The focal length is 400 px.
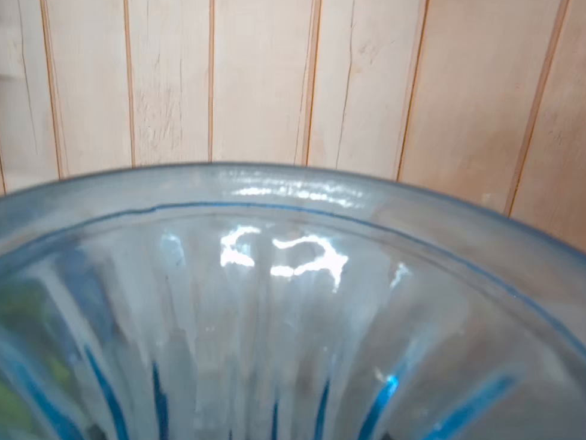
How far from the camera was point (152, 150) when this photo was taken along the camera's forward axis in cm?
31.9

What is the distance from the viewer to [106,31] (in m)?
0.295

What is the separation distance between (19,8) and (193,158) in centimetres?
18.1

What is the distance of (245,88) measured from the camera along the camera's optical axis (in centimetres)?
29.6

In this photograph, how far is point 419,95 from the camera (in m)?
0.285

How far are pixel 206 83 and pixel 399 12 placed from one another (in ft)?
0.449

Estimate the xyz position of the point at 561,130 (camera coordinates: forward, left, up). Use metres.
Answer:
(0.281, -0.162, 0.051)

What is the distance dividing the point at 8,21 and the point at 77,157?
0.115 meters

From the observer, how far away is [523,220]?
0.982 feet

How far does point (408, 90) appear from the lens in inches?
11.20

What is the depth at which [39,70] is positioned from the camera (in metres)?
0.311

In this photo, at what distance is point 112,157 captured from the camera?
325 millimetres

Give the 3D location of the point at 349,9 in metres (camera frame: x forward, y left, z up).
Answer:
(0.274, -0.034, 0.127)

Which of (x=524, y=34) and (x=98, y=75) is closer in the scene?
(x=524, y=34)

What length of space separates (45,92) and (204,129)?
14.5cm

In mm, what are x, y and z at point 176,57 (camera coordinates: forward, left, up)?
(295, 89, 115)

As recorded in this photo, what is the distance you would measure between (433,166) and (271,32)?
0.142m

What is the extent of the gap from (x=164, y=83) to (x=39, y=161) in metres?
0.143

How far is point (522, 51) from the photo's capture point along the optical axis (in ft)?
0.889
